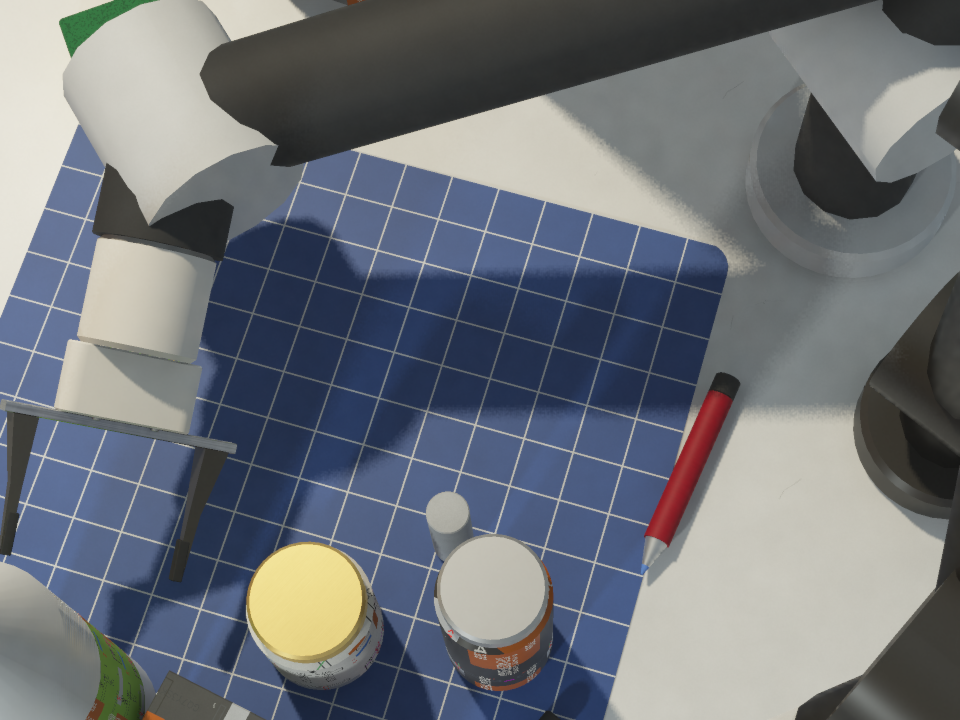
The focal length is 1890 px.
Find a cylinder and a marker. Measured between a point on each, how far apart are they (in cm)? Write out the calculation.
Cylinder: pixel (448, 522), depth ≈ 108.6 cm
Marker: pixel (689, 467), depth ≈ 115.5 cm
Offset across the image ≈ 14.8 cm
Depth offset = 115.5 − 108.6 = 6.9 cm
Straight-line distance = √(offset across the image² + depth offset²) = √(14.8² + 6.9²) = 16.3 cm
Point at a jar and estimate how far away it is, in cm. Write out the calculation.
Position in the image: (495, 611)
Edge pixels: (436, 612), (552, 612)
Span in pixels = 552 − 436 = 116 px
Actual span ≈ 6.3 cm
Distance = focal length × actual span / span in pixels = 1890 × 6.3 / 116 = 102.6 cm
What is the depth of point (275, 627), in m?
1.05
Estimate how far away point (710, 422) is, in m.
1.16
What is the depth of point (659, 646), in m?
1.14
